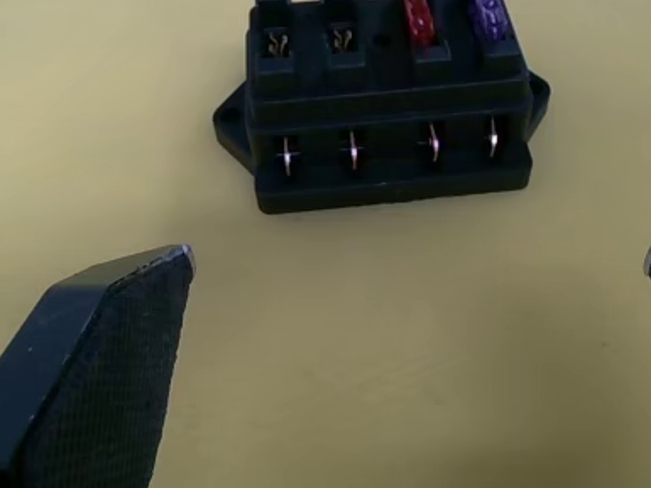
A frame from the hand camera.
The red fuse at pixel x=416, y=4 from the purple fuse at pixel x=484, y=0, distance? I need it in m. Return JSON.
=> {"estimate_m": 0.014}
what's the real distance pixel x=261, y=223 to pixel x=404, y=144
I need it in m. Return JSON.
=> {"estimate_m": 0.037}
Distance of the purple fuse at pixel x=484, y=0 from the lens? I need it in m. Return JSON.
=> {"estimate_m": 0.136}
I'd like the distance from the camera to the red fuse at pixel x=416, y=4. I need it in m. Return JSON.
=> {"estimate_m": 0.137}
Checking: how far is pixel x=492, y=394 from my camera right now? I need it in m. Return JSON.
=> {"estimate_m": 0.122}
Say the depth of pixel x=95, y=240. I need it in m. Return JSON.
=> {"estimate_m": 0.151}
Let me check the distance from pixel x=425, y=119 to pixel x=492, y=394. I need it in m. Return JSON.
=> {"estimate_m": 0.057}
